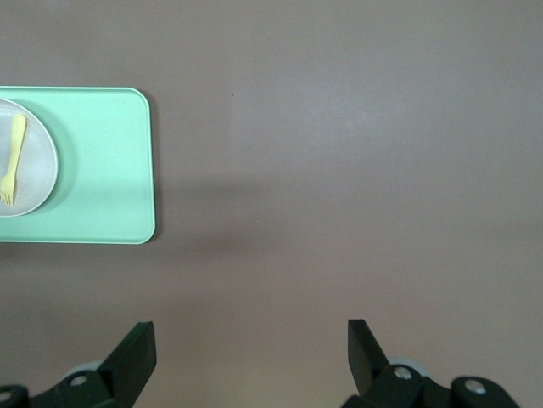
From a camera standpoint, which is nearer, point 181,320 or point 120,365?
point 120,365

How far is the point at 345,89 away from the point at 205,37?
0.793 feet

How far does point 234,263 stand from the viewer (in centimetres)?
59.2

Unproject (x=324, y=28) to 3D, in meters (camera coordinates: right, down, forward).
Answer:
(0.081, -0.281, 0.520)

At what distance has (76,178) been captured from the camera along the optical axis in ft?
1.86

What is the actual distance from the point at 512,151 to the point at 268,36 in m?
0.45

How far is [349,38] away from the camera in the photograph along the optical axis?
1.711 feet

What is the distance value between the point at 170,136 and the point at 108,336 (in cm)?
39.9

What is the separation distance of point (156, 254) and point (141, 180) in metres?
0.14

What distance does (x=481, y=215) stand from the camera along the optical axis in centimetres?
56.7

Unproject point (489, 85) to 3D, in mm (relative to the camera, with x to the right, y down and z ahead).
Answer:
(351, -195, 529)

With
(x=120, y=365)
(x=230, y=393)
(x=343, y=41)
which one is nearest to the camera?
(x=120, y=365)

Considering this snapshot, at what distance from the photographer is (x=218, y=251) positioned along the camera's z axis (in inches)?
23.18

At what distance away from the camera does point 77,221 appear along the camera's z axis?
1.905 feet

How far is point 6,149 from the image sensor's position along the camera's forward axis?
0.56m

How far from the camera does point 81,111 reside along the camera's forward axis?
54.7cm

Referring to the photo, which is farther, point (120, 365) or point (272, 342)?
point (272, 342)

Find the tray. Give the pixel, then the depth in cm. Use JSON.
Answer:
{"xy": [93, 170], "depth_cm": 56.4}
